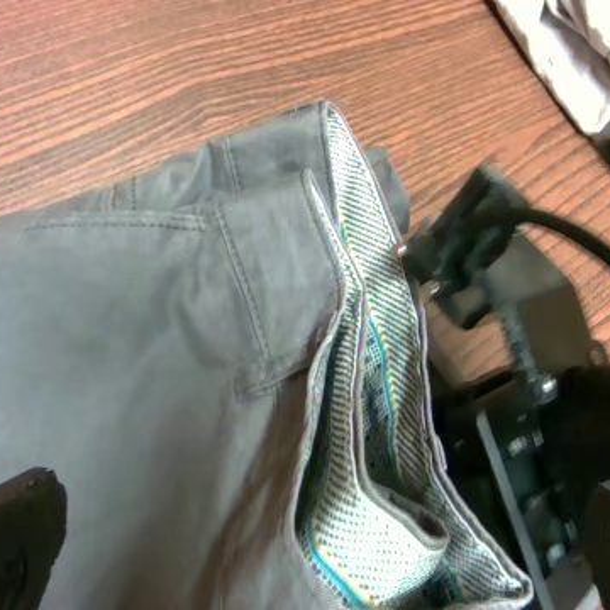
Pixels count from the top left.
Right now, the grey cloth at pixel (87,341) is eighteen centimetres from the gripper tips.
